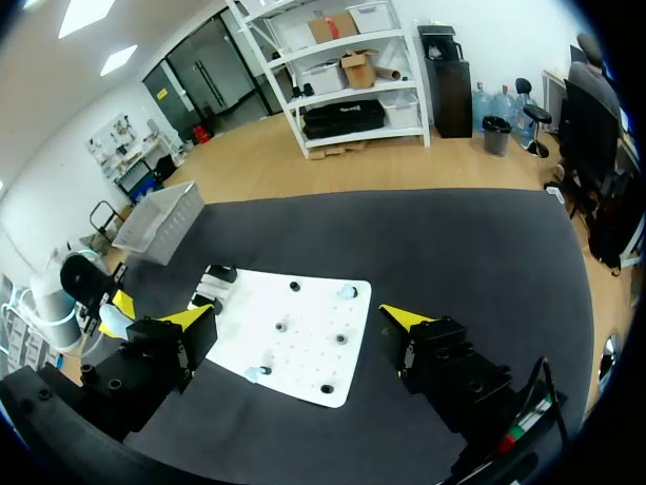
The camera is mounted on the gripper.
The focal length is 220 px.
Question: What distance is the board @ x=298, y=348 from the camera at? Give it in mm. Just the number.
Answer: 250

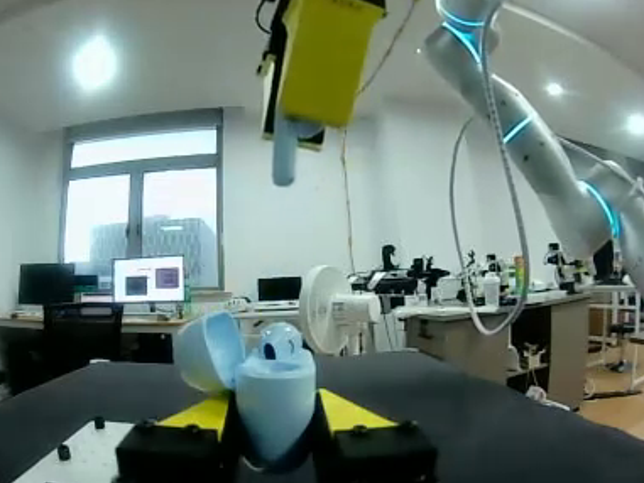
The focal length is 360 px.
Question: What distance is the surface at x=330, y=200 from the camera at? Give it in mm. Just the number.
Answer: 2951

